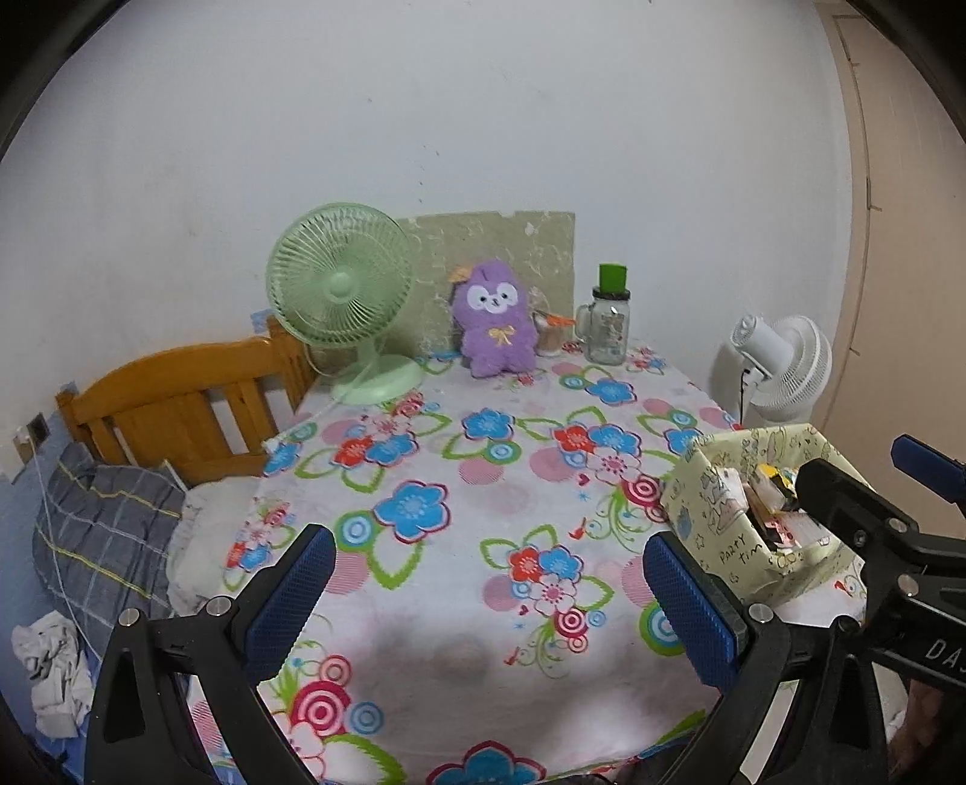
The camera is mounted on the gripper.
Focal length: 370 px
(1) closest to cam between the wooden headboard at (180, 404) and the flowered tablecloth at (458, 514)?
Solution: I'd say the flowered tablecloth.
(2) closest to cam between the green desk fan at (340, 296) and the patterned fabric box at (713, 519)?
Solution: I'd say the patterned fabric box.
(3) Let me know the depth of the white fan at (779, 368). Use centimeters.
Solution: Close to 68.9 cm.
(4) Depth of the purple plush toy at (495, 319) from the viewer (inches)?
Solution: That's 24.7 in.
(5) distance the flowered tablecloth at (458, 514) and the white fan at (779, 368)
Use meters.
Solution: roughly 0.828 m
